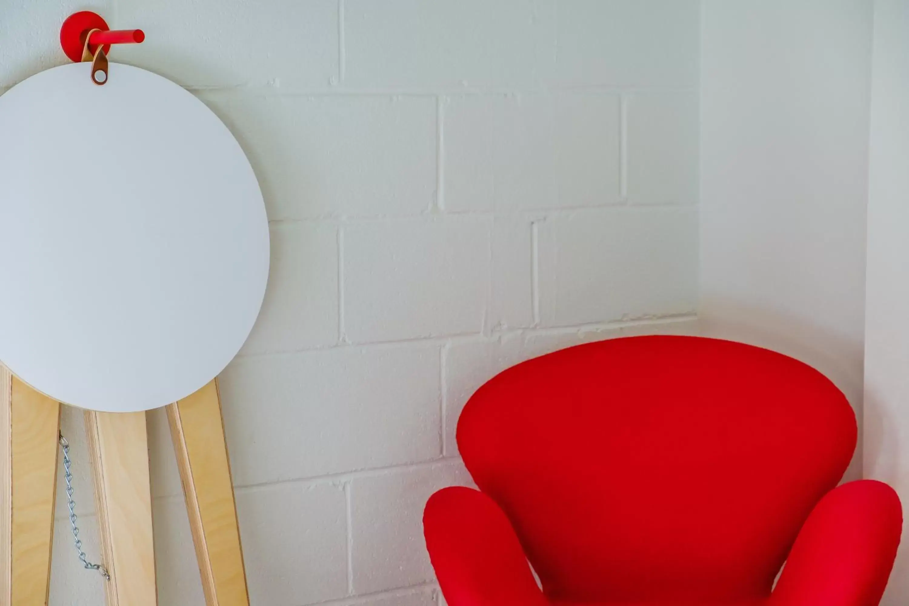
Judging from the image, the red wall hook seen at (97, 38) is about 0.4 ft long.
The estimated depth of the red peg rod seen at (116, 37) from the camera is 6.3 ft.
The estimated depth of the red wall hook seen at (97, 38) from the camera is 6.3 ft.
